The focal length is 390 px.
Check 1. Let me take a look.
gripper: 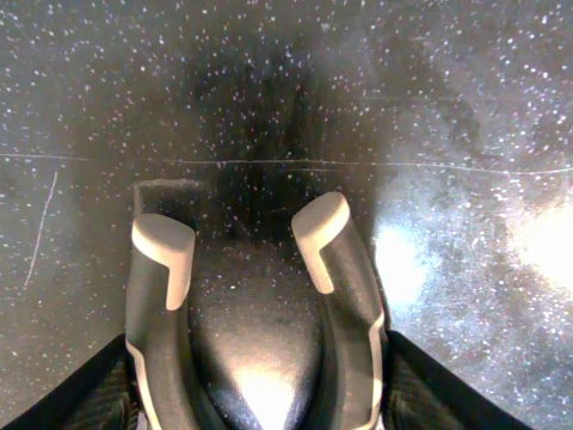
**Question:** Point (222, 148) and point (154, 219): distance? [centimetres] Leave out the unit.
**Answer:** 2.1

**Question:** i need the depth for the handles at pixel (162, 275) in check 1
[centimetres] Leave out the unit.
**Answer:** 7.7

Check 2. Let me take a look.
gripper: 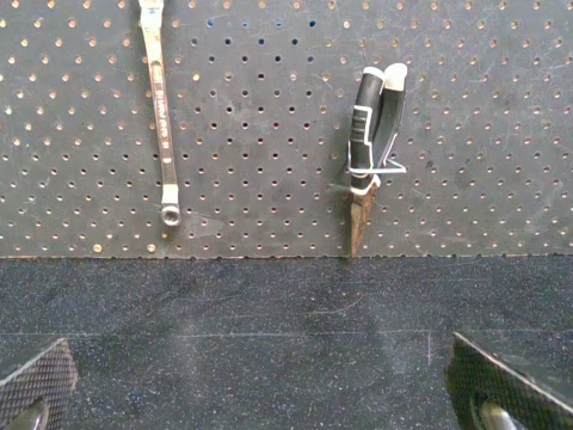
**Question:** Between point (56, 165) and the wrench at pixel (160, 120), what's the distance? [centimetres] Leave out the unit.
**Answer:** 10.6

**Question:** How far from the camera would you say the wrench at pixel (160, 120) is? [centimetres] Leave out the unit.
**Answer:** 30.5

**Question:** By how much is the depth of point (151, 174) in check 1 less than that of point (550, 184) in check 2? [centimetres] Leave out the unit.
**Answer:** 29.4

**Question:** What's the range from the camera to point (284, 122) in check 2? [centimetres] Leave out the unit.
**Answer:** 32.6

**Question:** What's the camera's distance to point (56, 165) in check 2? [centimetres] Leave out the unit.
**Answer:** 32.0

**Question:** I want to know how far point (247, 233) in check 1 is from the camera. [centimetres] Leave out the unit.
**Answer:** 8.9

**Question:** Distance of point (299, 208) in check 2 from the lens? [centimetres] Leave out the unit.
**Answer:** 36.2

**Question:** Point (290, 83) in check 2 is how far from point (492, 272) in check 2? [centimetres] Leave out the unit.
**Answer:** 26.0

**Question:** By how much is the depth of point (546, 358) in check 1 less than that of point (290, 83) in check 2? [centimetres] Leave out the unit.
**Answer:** 20.4

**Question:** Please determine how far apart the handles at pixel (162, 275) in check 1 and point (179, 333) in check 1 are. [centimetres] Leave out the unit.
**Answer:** 1.5

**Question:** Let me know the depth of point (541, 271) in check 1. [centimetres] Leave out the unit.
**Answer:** 10.1

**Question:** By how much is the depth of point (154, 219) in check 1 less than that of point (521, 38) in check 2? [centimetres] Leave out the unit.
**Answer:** 23.4

